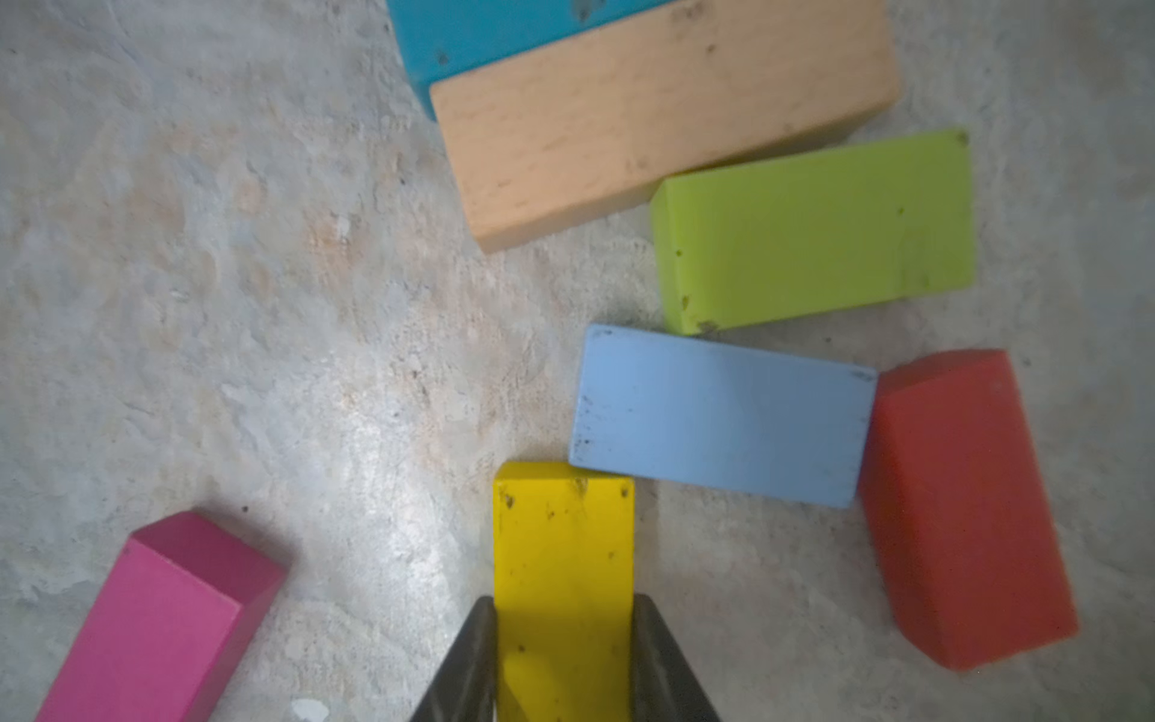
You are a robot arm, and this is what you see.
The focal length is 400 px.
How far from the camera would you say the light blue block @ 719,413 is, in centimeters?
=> Roughly 8.4 centimeters
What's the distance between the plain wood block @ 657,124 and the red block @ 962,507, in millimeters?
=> Roughly 97 millimeters
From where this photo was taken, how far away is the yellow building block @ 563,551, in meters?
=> Roughly 0.083 meters
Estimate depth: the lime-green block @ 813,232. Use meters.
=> Roughly 0.082 meters
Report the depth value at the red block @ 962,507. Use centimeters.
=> Roughly 8.5 centimeters
